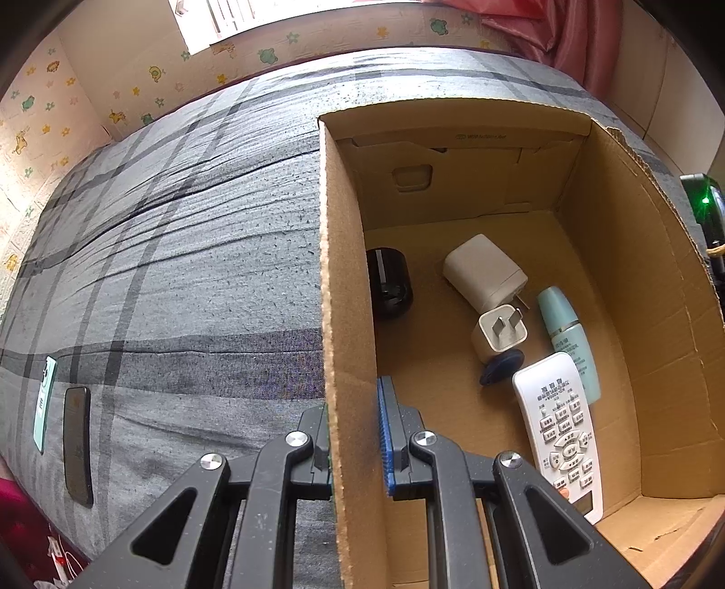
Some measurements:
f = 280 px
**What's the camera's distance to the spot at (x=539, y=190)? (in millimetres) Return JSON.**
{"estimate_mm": 194}

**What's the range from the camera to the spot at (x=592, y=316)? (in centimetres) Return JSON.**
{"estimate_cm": 17.0}

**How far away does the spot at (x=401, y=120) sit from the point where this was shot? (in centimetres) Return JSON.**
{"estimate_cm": 14.5}

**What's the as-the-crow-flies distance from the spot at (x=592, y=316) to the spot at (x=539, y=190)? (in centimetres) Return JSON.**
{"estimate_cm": 11.9}

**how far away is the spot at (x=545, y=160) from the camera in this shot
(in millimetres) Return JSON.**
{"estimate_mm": 164}

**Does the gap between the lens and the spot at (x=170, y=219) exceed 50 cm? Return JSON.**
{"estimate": false}

